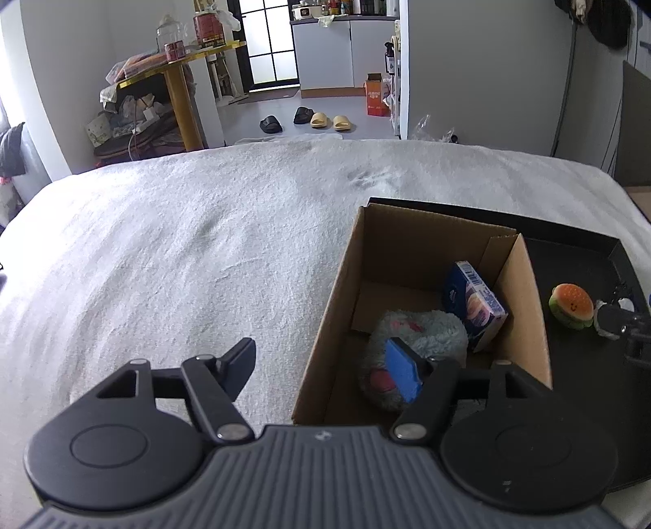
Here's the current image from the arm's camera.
Question: Looking at this photo, what's the depth of the open brown cardboard box at x=411, y=248?
Answer: Approx. 27.6 cm

Question: Does the camera see the blue tissue pack at x=478, y=303 from a shorter distance than the spot at pixel x=257, y=370? Return a boolean.
Answer: True

Question: Is the spot at pixel x=155, y=289 or the fluffy grey-pink plush at x=423, y=330 the nearer one?
Answer: The fluffy grey-pink plush at x=423, y=330

Question: What distance separates the fluffy grey-pink plush at x=423, y=330 from the spot at pixel x=486, y=125?
Answer: Approx. 155.0 cm

